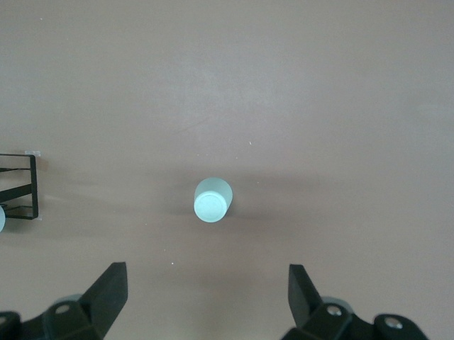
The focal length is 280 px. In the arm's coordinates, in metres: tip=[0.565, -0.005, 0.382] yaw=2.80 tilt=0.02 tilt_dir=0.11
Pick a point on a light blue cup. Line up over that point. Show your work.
Light blue cup: pixel (213, 195)
Where the gripper would land: (225, 176)
Offset right in the picture ≈ -0.018 m
Offset up in the picture ≈ -0.019 m
Picture right, in the arm's axes = (cos(yaw), sin(yaw)) = (cos(2.80), sin(2.80)) = (-0.942, 0.335)
Picture up, in the arm's axes = (-sin(yaw), cos(yaw)) = (-0.335, -0.942)
Move = offset right × picture right + offset up × picture up = -0.018 × (-0.942, 0.335) + (-0.019) × (-0.335, -0.942) = (0.023, 0.012) m
New position = tip + move = (0.565, -0.005) + (0.023, 0.012) = (0.588, 0.007) m
Distance to move = √(0.023² + 0.012²) = 0.026 m
Lined up to begin with (within 0.02 m)? 0.026 ≥ 0.02, so no
